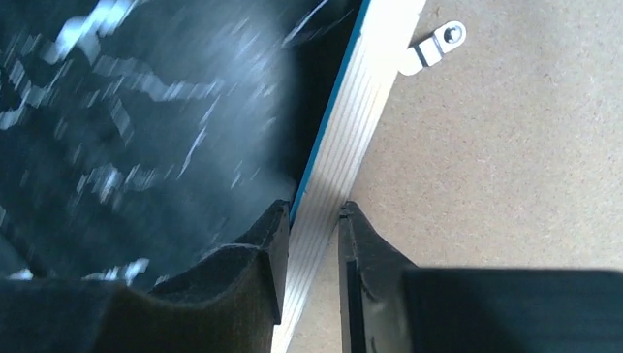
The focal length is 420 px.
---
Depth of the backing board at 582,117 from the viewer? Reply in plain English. Looks like 14.1 centimetres.
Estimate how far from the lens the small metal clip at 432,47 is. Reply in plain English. I'd say 13.4 centimetres.
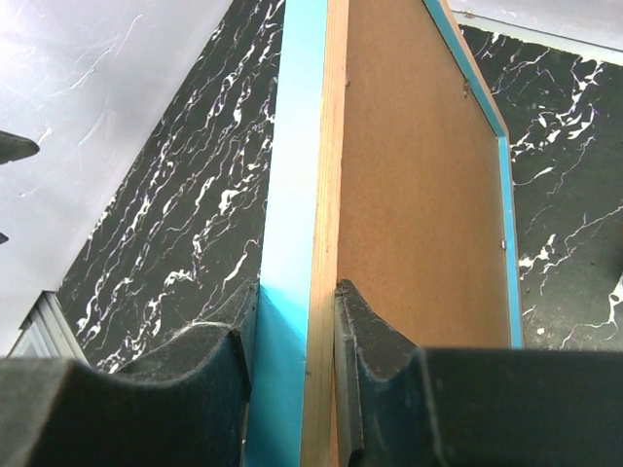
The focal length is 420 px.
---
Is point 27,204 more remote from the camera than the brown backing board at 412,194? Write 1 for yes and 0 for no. 1
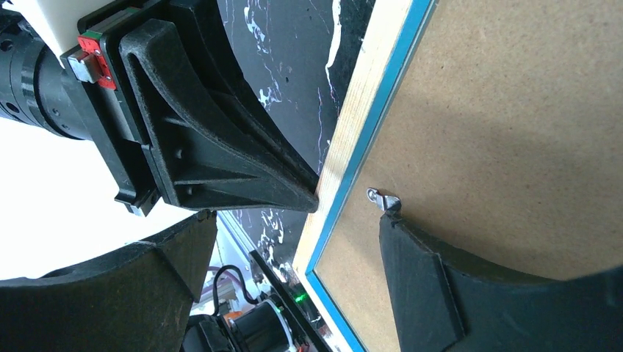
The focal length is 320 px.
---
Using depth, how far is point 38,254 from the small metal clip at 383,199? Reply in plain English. That's roughly 56.1 centimetres.
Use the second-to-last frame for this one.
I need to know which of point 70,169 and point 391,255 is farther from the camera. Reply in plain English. Point 70,169.
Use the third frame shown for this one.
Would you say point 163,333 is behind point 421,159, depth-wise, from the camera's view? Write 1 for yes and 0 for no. 0
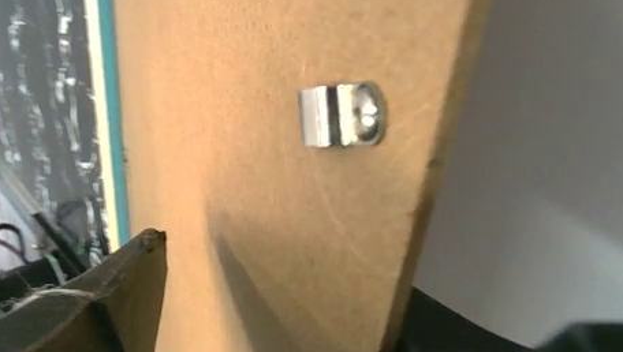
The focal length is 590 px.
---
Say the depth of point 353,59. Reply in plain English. Somewhere near 7.9 centimetres.
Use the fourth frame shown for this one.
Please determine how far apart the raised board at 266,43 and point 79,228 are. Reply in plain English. Approximately 51.1 centimetres.
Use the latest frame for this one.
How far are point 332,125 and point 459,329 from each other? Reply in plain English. About 3.3 centimetres apart.
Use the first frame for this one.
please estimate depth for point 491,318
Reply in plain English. It's 3.1 centimetres away.
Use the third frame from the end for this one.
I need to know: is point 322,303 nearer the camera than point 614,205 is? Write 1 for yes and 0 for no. 1
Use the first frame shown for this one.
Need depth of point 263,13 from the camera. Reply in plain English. Roughly 14.0 centimetres from the viewpoint.
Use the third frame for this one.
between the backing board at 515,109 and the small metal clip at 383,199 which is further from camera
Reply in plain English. The small metal clip is deeper.
